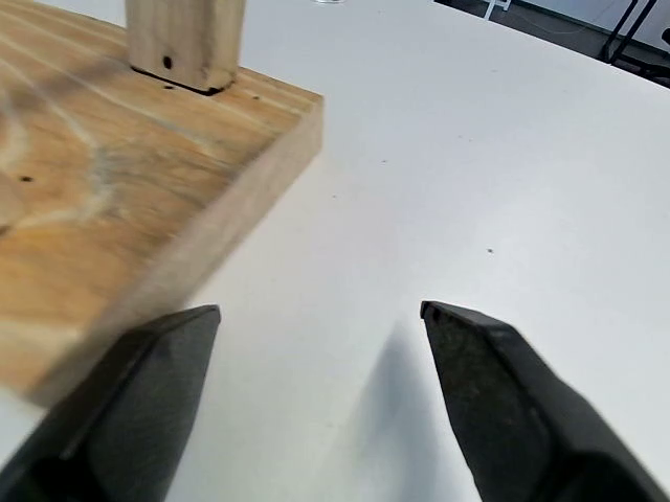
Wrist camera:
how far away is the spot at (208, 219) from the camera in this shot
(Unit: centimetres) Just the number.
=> 10.2
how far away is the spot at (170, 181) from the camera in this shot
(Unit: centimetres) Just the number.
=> 10.4
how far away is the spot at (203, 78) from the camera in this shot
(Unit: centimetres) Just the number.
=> 14.0
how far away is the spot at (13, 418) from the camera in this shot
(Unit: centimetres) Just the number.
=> 8.2
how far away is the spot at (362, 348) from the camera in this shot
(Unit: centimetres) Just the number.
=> 10.8
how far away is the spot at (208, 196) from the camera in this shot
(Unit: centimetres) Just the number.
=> 10.2
